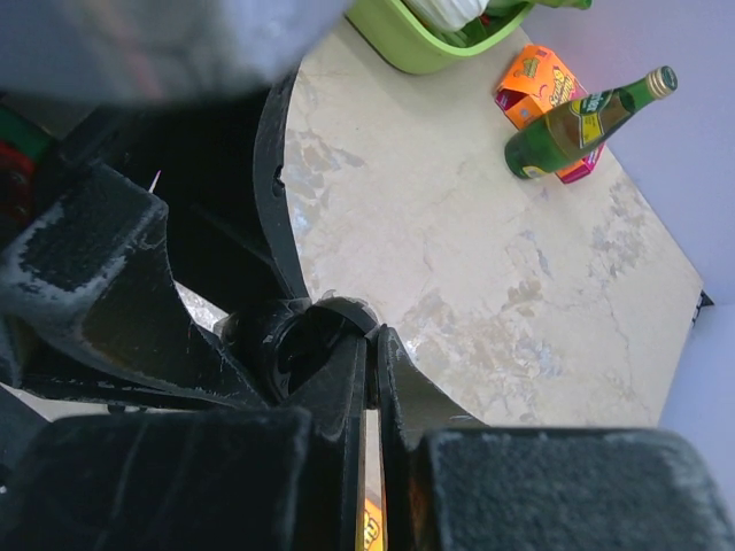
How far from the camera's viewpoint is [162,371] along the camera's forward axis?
0.296 ft

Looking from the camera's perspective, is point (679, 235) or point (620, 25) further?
point (679, 235)

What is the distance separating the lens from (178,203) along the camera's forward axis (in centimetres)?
11.6

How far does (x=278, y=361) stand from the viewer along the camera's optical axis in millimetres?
122

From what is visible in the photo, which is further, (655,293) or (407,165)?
(655,293)

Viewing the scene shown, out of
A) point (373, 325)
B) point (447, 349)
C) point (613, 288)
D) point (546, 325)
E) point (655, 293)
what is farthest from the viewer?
point (655, 293)

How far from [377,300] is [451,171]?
183 mm

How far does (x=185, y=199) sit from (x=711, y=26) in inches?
24.83

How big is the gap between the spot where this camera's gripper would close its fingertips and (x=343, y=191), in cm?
31.1

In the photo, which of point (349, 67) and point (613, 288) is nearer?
point (349, 67)

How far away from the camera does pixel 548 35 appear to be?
605mm

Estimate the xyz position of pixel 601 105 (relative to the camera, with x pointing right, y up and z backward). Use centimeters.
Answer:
(22.8, 18.0, -45.5)

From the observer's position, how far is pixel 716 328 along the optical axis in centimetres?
72.6

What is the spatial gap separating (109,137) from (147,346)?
0.121ft

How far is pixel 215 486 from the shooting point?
0.102ft

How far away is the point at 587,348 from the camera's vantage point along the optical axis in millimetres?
572

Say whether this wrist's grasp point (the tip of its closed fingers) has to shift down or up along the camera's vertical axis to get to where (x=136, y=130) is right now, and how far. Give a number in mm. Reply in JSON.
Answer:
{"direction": "up", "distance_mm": 45}

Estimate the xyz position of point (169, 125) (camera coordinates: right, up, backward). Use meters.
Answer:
(-0.043, 0.033, -0.093)

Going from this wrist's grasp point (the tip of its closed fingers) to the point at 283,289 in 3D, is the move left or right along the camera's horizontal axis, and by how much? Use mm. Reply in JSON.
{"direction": "left", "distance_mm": 26}

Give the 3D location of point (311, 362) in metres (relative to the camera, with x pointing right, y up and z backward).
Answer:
(-0.019, -0.024, -0.134)

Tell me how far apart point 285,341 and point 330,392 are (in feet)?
0.125

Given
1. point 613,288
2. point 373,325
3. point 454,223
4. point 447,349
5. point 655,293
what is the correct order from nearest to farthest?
point 373,325 < point 447,349 < point 454,223 < point 613,288 < point 655,293

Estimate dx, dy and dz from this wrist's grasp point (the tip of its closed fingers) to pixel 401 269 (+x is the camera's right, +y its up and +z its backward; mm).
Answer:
(26, 31, -307)

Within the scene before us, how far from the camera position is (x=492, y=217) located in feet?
1.741

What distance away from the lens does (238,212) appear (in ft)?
0.371

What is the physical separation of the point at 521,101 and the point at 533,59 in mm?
70

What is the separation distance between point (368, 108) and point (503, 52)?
250 mm
